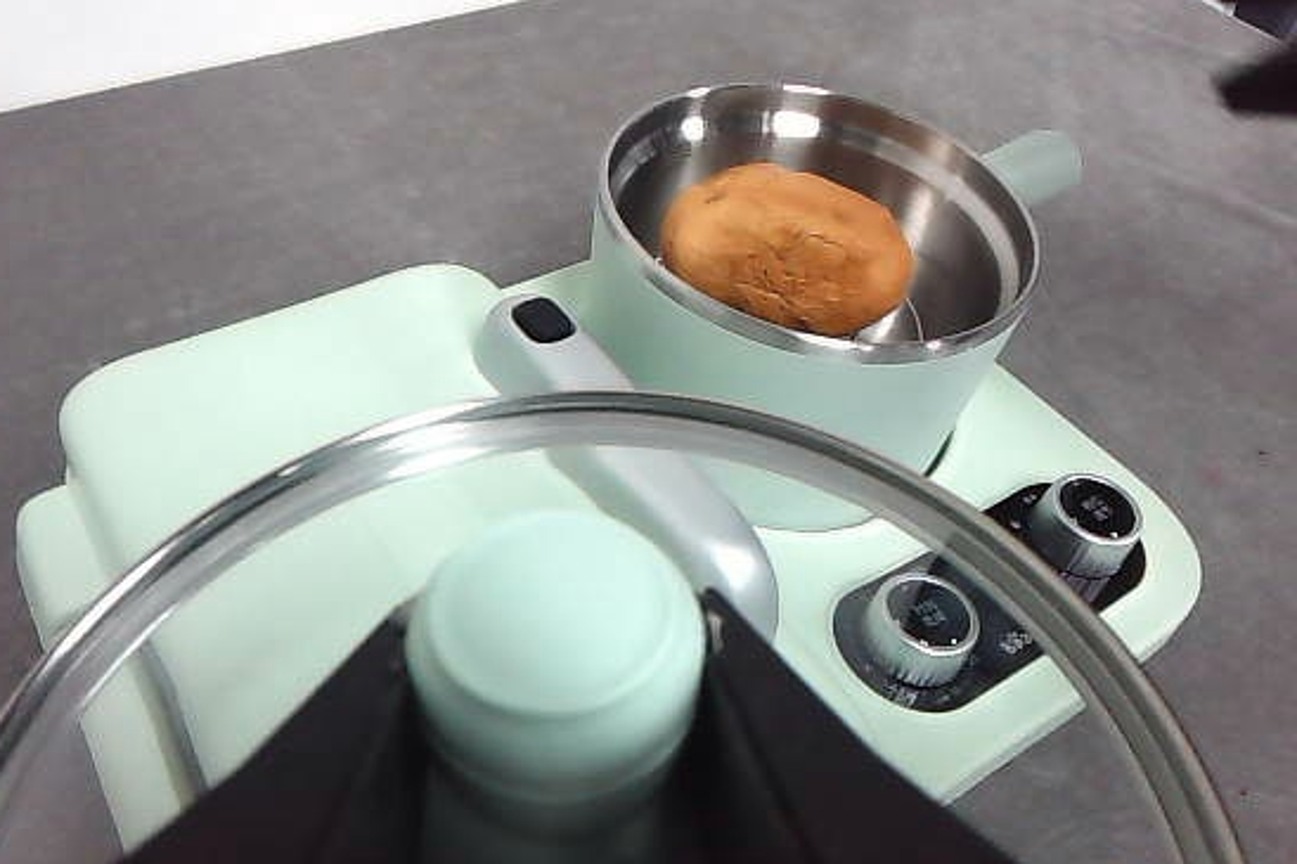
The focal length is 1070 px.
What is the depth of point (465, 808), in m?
0.109
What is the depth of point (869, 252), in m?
0.386
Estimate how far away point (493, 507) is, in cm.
34.3
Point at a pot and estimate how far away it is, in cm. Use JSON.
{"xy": [753, 363], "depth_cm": 34.4}
